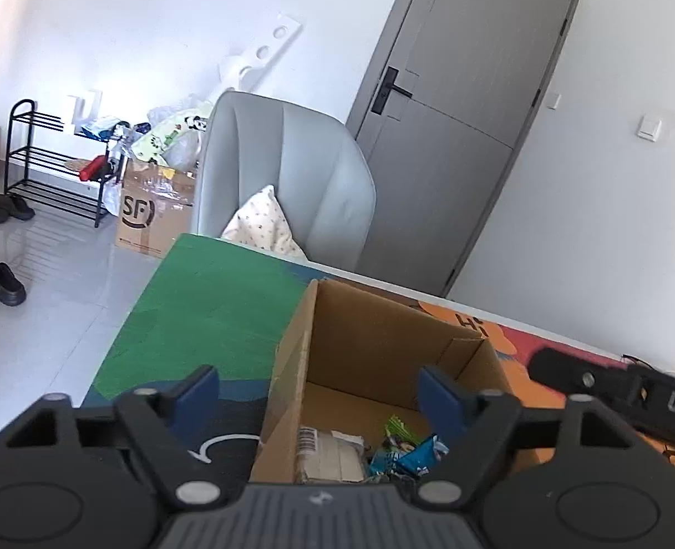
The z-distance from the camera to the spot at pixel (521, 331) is 0.65 m.
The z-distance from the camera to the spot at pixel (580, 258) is 1.36 m.
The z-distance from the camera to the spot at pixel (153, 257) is 1.71 m.
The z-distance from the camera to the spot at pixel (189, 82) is 1.68 m.
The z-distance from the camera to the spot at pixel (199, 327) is 0.37 m.
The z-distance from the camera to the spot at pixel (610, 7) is 1.31 m.
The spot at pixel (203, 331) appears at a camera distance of 0.37 m.
